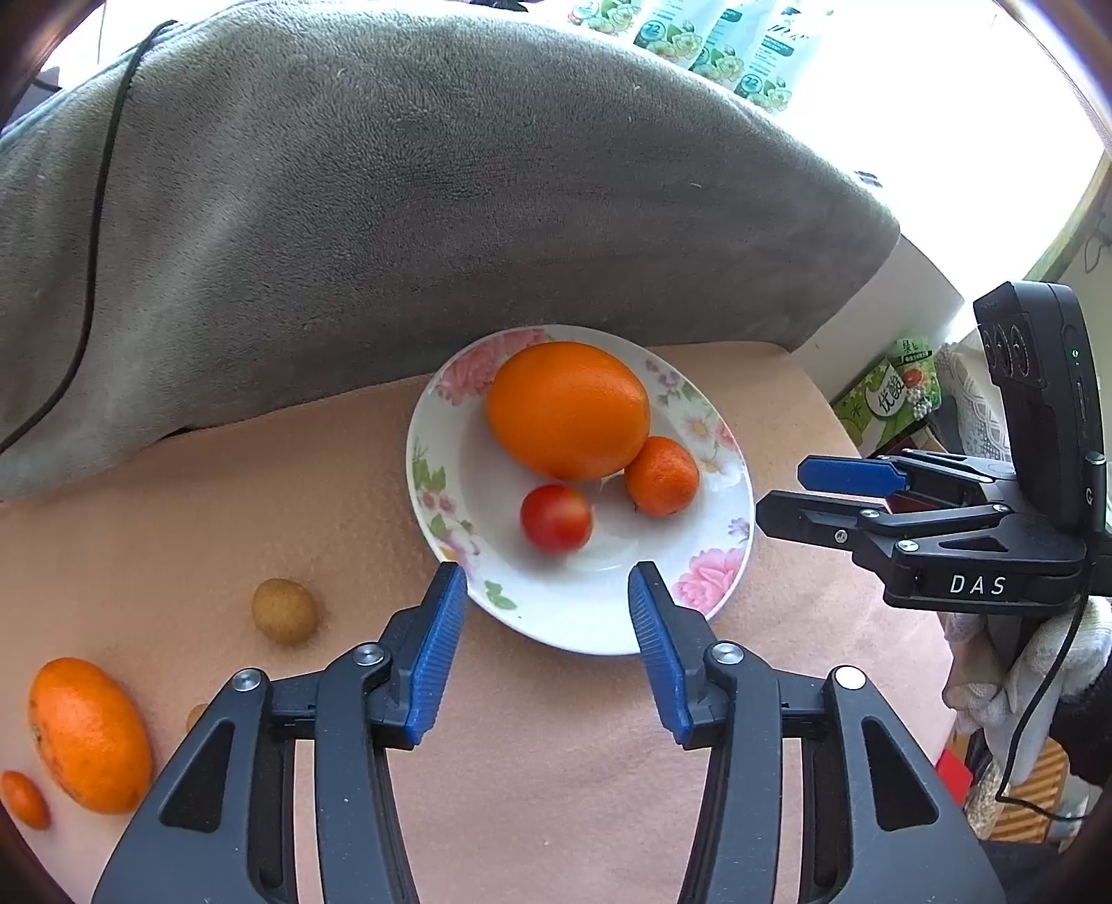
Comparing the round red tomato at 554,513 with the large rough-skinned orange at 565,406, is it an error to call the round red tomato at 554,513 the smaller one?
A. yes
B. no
B. no
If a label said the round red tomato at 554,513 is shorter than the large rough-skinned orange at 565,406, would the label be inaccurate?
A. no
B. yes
A. no
